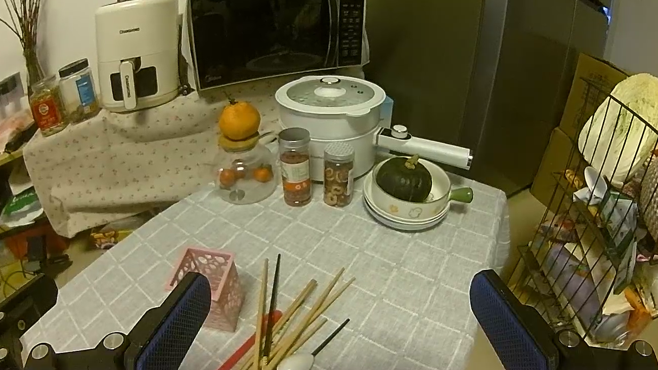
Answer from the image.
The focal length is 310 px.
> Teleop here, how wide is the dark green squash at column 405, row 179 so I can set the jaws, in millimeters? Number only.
101
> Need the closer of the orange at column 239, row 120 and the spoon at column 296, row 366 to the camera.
spoon
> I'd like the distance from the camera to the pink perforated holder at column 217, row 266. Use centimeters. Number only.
40.1
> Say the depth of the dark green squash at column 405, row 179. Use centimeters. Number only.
53.6
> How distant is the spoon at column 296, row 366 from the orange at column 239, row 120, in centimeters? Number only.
42.9
